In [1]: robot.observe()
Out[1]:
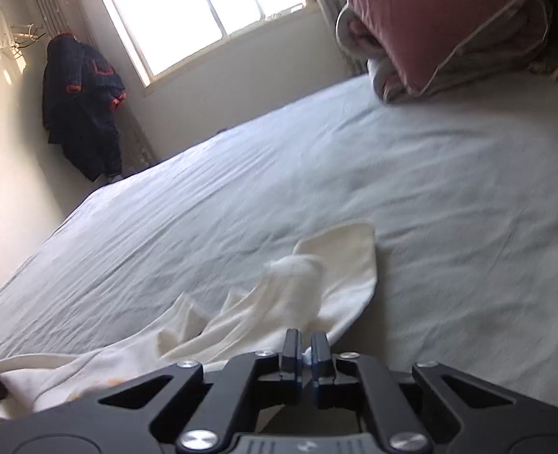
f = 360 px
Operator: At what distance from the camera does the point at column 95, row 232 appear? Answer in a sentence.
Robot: The z-distance from the camera to the point at column 95, row 232 is 985 mm.
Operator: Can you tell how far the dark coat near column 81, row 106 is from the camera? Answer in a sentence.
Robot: Seen from the camera, the dark coat near column 81, row 106 lies at a depth of 2107 mm.
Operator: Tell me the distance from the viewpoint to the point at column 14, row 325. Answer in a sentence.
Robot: Along the camera's viewing axis, the point at column 14, row 325 is 630 mm out.
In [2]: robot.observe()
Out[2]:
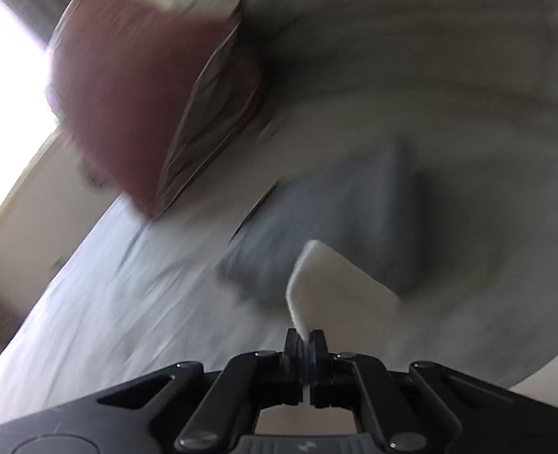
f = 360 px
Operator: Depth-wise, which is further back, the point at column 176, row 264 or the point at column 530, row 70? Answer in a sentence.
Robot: Of the point at column 176, row 264 and the point at column 530, row 70, the one farther from the camera is the point at column 176, row 264.
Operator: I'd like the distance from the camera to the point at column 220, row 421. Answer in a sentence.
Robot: From where the picture was taken, the point at column 220, row 421 is about 61 mm away.
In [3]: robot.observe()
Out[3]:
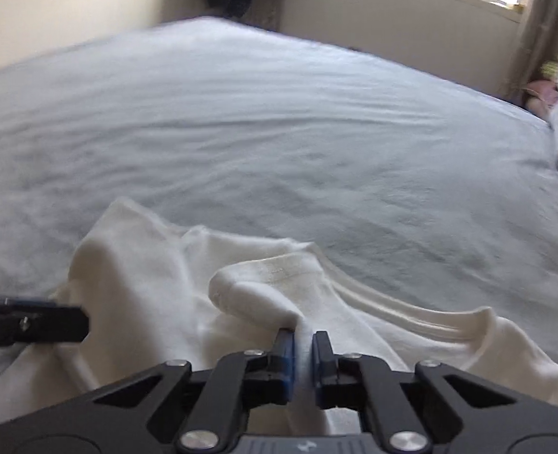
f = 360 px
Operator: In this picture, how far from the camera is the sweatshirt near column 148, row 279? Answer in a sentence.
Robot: The camera is separated from the sweatshirt near column 148, row 279 by 163 mm.
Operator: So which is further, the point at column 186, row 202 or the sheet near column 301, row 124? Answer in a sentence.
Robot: Of the point at column 186, row 202 and the sheet near column 301, row 124, the one farther from the camera is the sheet near column 301, row 124.
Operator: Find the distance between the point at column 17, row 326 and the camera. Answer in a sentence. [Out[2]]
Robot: From the look of it, the point at column 17, row 326 is 2152 mm from the camera.
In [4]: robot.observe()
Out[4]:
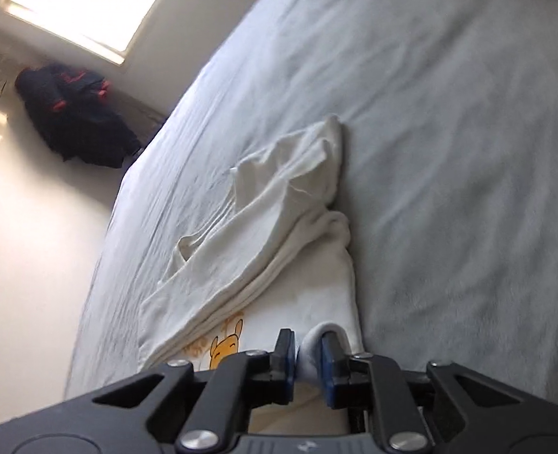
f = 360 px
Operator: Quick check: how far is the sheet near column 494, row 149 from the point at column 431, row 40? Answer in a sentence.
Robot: The 3D distance between the sheet near column 494, row 149 and the point at column 431, row 40 comes to 129 mm.
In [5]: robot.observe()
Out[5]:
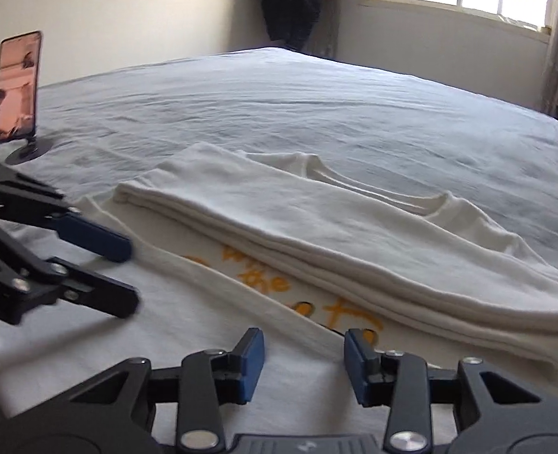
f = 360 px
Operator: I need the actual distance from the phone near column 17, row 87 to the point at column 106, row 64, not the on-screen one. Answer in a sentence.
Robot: The phone near column 17, row 87 and the point at column 106, row 64 sit about 1630 mm from each other.
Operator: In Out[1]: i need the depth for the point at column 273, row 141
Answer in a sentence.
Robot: The depth of the point at column 273, row 141 is 884 mm.
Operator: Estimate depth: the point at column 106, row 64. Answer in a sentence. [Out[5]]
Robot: The point at column 106, row 64 sits 1713 mm from the camera.
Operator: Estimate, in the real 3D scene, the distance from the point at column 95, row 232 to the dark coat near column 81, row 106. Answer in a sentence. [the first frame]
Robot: The segment joining the point at column 95, row 232 and the dark coat near column 81, row 106 has a length of 1632 mm.
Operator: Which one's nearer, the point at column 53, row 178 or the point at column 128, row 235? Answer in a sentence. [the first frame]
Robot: Between the point at column 53, row 178 and the point at column 128, row 235, the one that comes first in depth is the point at column 128, row 235.
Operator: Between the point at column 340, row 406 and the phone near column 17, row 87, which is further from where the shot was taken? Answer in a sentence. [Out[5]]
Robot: Seen from the camera, of the phone near column 17, row 87 and the point at column 340, row 406 the further one is the phone near column 17, row 87.
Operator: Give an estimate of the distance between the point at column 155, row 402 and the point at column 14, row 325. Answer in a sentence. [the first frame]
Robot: The straight-line distance between the point at column 155, row 402 and the point at column 14, row 325 is 831 mm.
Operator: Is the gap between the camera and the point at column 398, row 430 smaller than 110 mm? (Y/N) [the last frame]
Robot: Y
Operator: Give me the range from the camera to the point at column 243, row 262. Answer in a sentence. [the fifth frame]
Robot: The camera is separated from the point at column 243, row 262 by 214 mm.
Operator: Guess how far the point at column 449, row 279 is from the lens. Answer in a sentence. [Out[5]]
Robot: The point at column 449, row 279 is at a depth of 185 mm.
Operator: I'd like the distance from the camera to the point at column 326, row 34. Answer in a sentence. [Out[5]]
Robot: The depth of the point at column 326, row 34 is 2505 mm.
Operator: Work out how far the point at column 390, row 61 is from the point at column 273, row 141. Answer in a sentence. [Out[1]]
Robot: The point at column 390, row 61 and the point at column 273, row 141 sit about 349 mm from each other.
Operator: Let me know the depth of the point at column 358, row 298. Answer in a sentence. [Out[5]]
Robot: Along the camera's viewing axis, the point at column 358, row 298 is 160 mm out.
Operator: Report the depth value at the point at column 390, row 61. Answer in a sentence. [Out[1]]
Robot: The estimated depth of the point at column 390, row 61 from the camera is 720 mm.
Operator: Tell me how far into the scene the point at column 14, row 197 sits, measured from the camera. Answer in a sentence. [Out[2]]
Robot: In camera coordinates, the point at column 14, row 197 has a depth of 2019 mm.
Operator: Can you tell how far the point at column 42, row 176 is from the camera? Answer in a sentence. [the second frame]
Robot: The z-distance from the camera to the point at column 42, row 176 is 2078 mm.
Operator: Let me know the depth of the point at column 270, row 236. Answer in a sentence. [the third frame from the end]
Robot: The camera is separated from the point at column 270, row 236 by 282 mm.
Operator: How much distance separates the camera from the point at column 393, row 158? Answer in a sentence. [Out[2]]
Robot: The camera's distance to the point at column 393, row 158 comes out to 306 mm.
